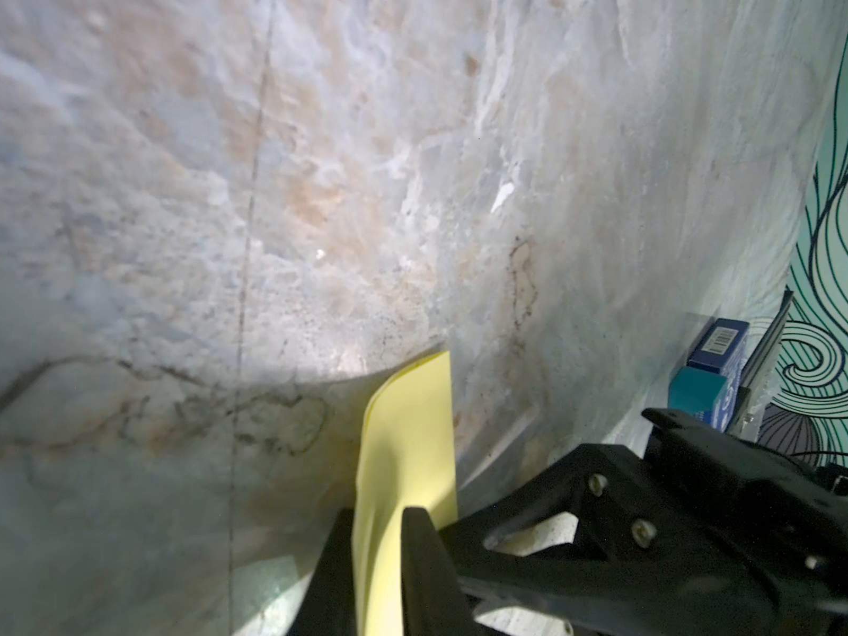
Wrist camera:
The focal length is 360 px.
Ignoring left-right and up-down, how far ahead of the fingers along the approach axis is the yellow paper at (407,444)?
About 0.013m along the axis.
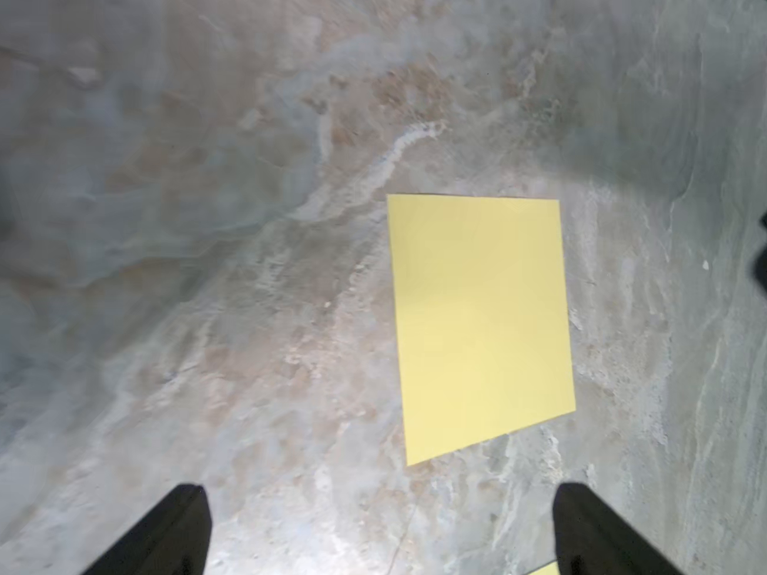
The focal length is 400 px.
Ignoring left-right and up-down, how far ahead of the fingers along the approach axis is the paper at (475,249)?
About 0.132m along the axis.
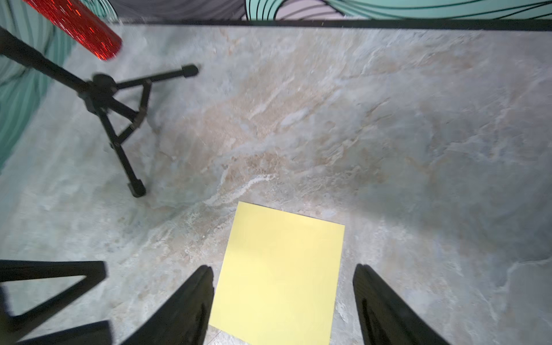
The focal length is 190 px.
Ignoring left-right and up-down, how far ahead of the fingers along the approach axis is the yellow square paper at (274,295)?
About 0.055m along the axis.
